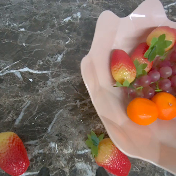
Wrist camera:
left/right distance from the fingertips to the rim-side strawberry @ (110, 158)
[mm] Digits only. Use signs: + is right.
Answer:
54
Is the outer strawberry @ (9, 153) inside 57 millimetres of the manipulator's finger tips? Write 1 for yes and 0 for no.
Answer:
0
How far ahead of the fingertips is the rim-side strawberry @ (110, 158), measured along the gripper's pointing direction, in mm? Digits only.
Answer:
56
